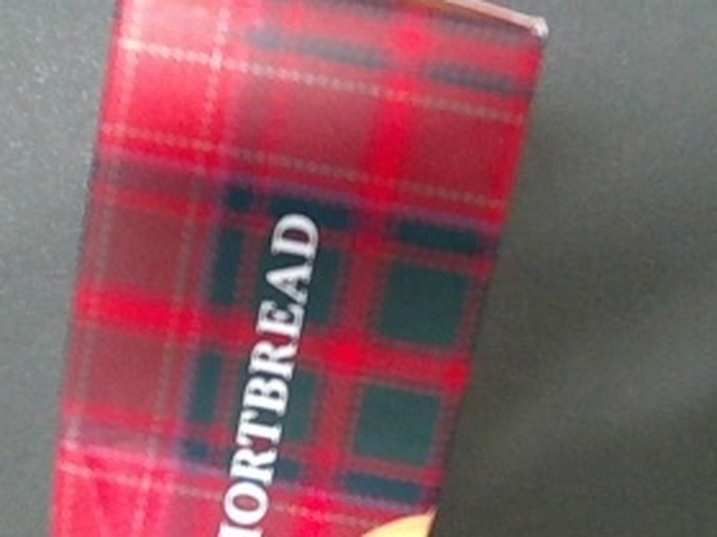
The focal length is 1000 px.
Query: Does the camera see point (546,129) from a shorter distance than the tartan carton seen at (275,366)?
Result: no
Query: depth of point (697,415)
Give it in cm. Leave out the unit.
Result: 20
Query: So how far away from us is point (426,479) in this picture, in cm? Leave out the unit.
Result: 10
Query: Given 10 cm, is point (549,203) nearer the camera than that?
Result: no
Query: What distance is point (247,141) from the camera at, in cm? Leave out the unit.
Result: 9
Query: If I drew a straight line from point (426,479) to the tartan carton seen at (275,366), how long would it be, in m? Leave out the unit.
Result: 0.02
